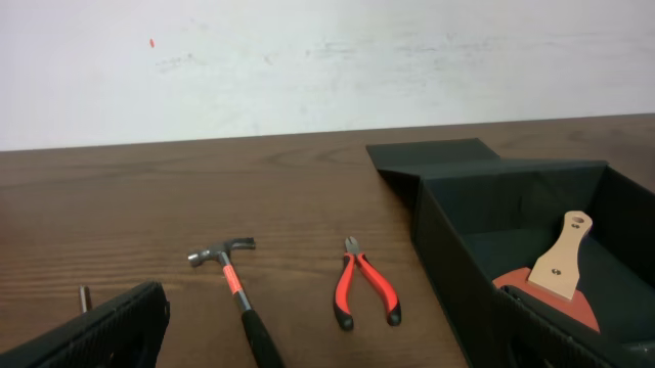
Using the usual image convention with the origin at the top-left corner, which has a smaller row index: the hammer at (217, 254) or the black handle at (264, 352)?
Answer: the hammer
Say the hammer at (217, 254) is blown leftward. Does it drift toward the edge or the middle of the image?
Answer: the edge
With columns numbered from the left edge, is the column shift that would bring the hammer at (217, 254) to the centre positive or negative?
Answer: positive
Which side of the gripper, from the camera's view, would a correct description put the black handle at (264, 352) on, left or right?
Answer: left
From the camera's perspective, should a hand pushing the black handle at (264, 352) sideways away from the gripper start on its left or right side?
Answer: right
